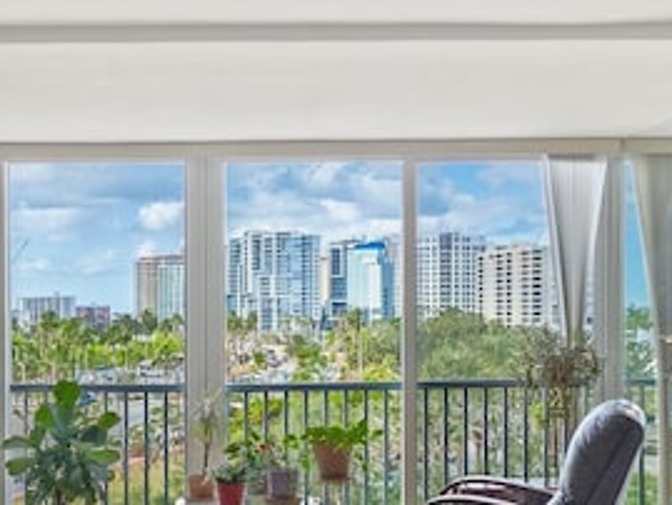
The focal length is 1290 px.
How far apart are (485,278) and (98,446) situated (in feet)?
7.92

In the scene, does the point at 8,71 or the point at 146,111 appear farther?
the point at 146,111

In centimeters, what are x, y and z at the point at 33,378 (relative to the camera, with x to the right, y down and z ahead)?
(-172, 72, 718)

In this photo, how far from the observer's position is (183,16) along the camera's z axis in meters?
4.41

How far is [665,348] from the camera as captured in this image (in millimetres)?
6151

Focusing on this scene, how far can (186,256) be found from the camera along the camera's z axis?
7302 mm

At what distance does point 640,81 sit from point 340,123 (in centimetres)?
160

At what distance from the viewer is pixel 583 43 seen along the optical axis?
15.7ft

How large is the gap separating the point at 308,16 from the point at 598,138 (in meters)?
3.41

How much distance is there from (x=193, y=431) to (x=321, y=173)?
1.64 m

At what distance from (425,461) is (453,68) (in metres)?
2.93

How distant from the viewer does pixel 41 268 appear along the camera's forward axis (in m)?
7.24

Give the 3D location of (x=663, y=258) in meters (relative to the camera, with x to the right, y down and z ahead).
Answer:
(1.52, 0.04, 6.22)

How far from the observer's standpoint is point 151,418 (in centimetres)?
734

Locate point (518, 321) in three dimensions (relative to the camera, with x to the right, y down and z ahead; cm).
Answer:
(104, 40, 752)

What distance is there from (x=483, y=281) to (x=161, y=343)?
188 centimetres

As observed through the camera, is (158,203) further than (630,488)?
Yes

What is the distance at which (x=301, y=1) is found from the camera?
13.9 feet

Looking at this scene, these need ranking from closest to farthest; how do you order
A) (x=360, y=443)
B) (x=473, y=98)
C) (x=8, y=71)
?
(x=8, y=71) < (x=473, y=98) < (x=360, y=443)

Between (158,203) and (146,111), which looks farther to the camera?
(158,203)

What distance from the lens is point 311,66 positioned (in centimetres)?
505

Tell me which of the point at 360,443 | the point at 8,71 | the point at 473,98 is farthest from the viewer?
the point at 360,443

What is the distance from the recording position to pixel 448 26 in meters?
4.64
